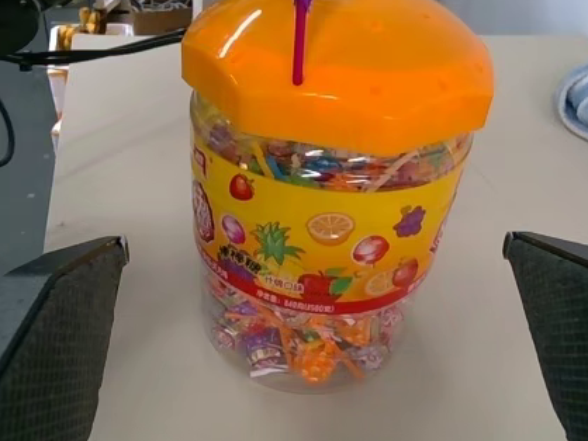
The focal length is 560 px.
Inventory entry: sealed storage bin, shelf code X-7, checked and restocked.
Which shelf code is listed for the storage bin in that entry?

The listed shelf code is X-7.

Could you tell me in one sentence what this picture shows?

A clear plastic jar of wrapped candies with an orange lid and a yellow fruit-themed label stands on a pale tabletop between two dark gripper fingers.

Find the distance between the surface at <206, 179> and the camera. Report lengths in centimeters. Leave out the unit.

26.4

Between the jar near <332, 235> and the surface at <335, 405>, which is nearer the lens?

jar near <332, 235>

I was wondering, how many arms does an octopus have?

An octopus has eight arms.

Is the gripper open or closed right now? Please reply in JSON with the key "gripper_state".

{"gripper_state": "open"}

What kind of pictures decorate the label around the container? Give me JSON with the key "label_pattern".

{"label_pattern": "colourful fruit pictures"}

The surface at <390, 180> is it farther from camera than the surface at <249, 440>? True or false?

False.

